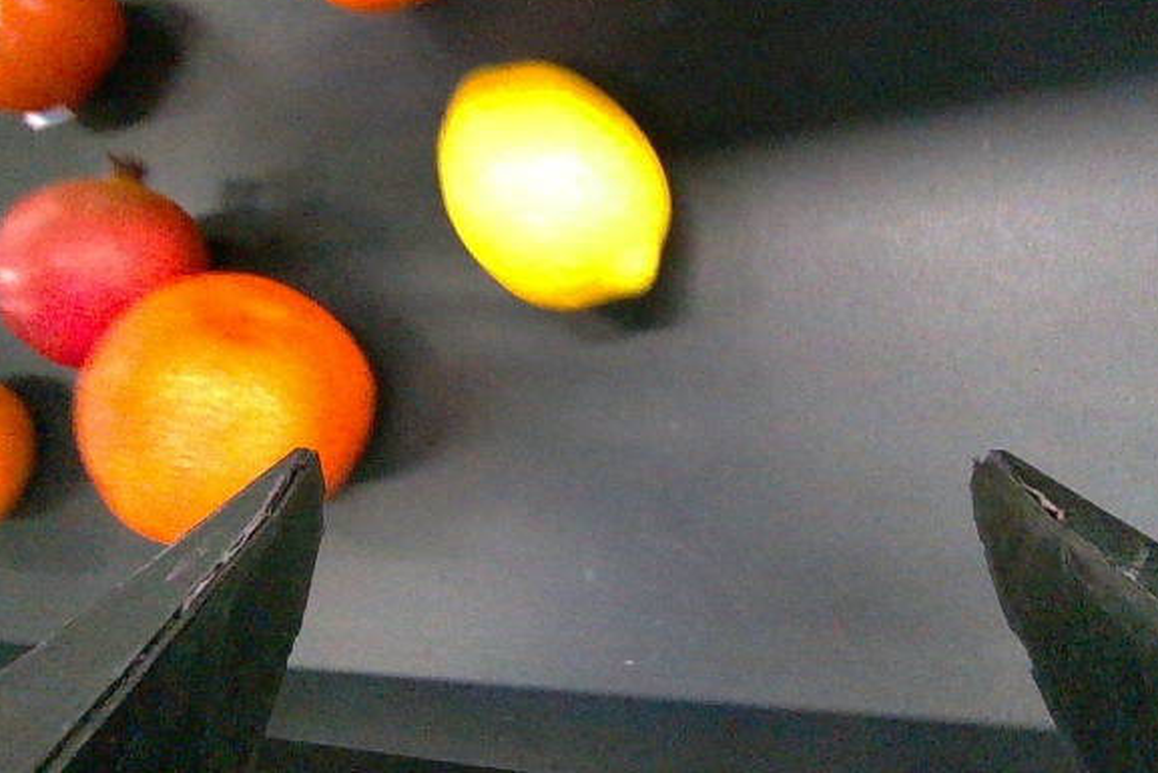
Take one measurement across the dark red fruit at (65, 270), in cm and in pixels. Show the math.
Real size ≈ 7.4 cm
Opposite edges: (2, 320), (164, 195)
Size in the image = √((164 − 2)² + (320 − 195)²) = 205 px
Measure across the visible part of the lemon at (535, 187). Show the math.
Real size ≈ 6.6 cm
Opposite edges: (445, 201), (663, 169)
Size in the image = √((663 − 445)² + (201 − 169)²) = 220 px
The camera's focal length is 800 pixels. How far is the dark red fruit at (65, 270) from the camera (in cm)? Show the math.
Distance from the camera = focal length × real size ÷ size in the image = 800 × 7.4 ÷ 205 = 28.9 cm
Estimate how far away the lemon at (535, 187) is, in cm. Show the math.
Distance from the camera = focal length × real size ÷ size in the image = 800 × 6.6 ÷ 220 = 24.0 cm
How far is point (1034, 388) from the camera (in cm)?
21.8
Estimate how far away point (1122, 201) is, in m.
0.217
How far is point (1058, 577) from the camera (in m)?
0.084
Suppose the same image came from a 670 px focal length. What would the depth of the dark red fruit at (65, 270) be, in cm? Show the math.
Distance from the camera = focal length × real size ÷ size in the image = 670 × 7.4 ÷ 205 = 24.2 cm
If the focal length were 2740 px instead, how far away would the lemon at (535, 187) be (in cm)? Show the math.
Distance from the camera = focal length × real size ÷ size in the image = 2740 × 6.6 ÷ 220 = 82.2 cm
